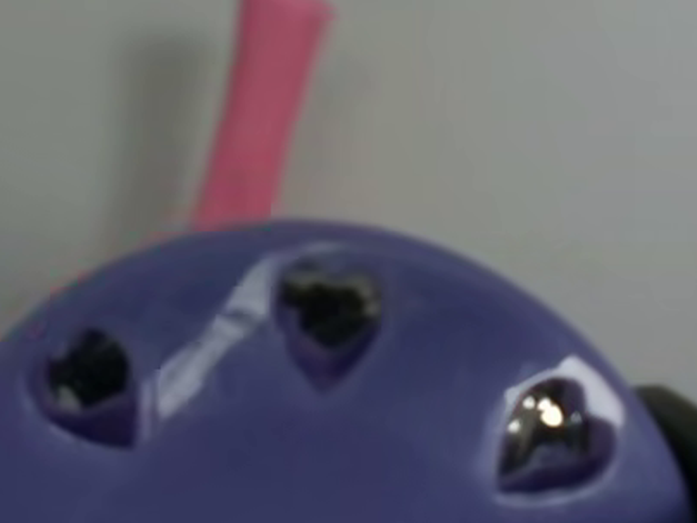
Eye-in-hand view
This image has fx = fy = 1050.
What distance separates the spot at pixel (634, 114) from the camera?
Approx. 29.1 centimetres.
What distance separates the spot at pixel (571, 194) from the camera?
Approx. 29.2 centimetres.
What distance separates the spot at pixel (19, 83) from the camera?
Approx. 30.8 centimetres.
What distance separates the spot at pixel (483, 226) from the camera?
Approx. 29.4 centimetres.
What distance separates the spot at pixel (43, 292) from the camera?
Approx. 30.5 centimetres.
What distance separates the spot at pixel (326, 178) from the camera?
Approx. 29.8 centimetres.
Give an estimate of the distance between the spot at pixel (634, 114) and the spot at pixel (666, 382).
Approx. 7.2 centimetres.
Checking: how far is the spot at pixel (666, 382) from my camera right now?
Approx. 28.7 centimetres.
